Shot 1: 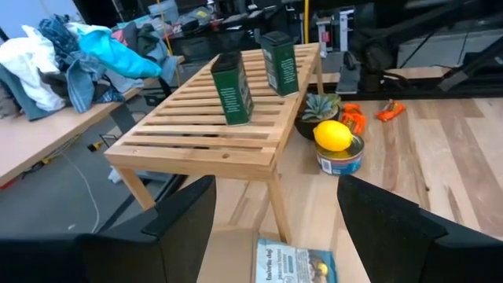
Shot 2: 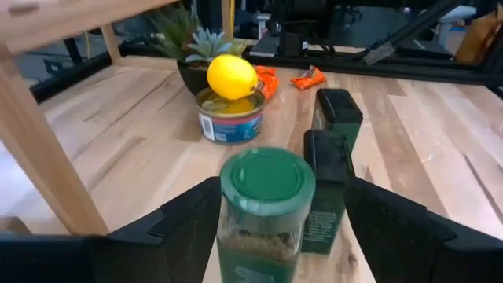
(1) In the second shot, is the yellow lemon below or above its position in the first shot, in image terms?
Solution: above
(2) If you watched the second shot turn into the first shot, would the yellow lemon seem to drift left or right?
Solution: right
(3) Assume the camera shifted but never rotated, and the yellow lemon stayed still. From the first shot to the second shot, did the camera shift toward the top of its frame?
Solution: no
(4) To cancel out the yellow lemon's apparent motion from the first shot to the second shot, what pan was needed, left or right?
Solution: left
